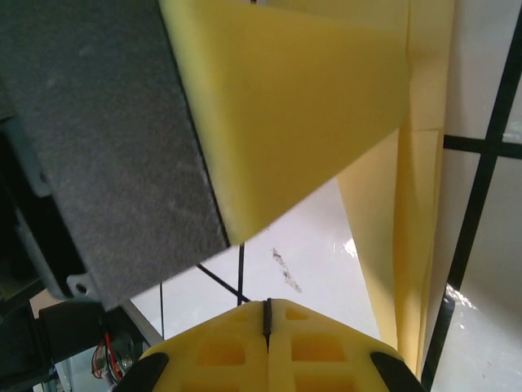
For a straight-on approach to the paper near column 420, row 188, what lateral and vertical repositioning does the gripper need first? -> Right: 4.8 centimetres; up: 3.1 centimetres
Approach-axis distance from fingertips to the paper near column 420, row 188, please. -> Approx. 2.3 centimetres
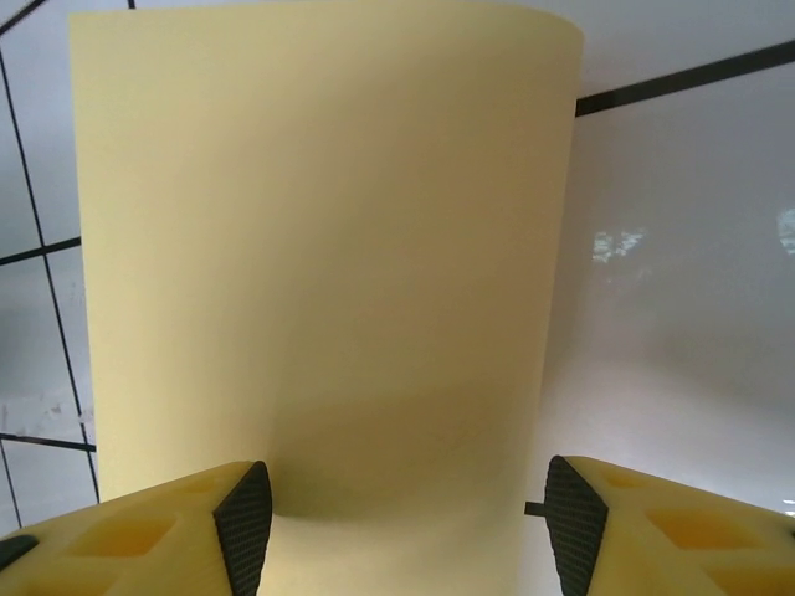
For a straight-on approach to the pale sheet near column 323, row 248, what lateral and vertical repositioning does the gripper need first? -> Left: 1.5 centimetres; up: 4.3 centimetres
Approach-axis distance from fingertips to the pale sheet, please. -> Approx. 1.2 centimetres
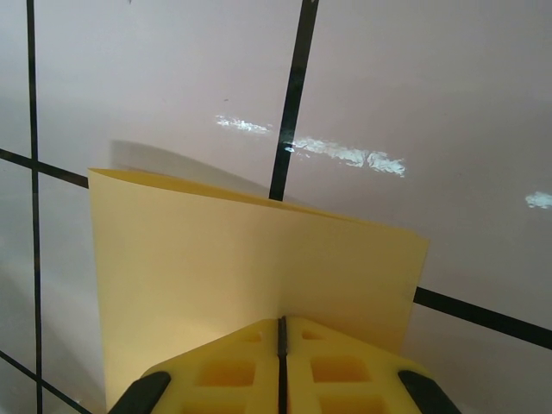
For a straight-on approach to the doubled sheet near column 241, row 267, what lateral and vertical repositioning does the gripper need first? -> Left: 1.1 centimetres; up: 1.8 centimetres
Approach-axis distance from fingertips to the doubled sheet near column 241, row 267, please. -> Approx. 0.6 centimetres
